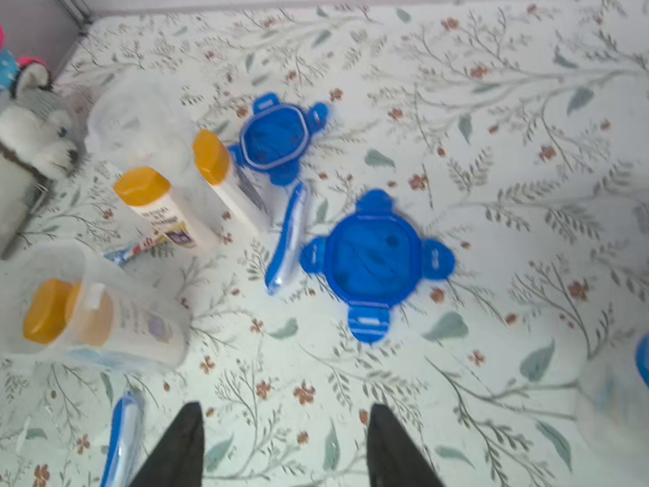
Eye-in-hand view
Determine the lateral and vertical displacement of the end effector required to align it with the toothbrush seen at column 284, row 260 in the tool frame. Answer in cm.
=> Left by 0.3 centimetres, down by 10.4 centimetres
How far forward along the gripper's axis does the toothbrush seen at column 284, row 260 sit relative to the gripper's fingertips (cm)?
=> About 23.0 centimetres
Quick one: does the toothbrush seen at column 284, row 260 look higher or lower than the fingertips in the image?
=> Higher
